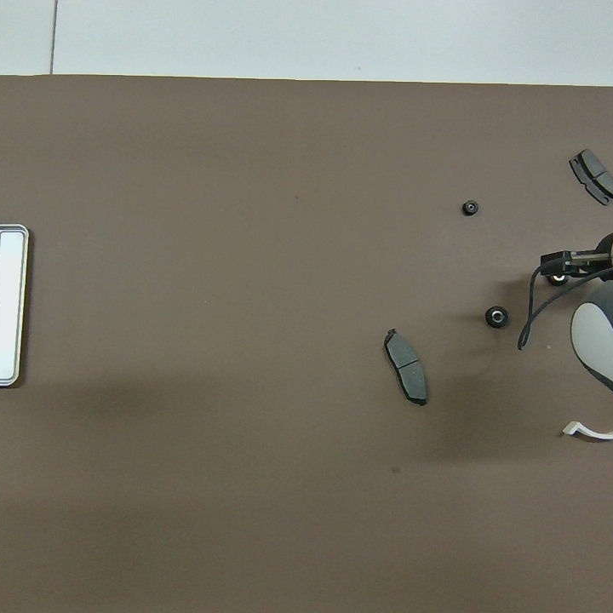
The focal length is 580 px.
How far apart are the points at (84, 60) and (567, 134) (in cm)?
77.8
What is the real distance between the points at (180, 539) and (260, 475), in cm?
14.3
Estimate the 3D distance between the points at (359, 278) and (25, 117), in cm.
58.3
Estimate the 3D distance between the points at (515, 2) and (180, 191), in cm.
63.6
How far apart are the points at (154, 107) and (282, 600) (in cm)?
76.6
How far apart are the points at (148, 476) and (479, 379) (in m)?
0.508
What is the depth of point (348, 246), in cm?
89.3
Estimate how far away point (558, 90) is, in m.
0.931
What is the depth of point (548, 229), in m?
0.897
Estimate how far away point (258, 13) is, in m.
0.953
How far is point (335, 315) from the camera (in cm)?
88.0
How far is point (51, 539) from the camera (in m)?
0.825
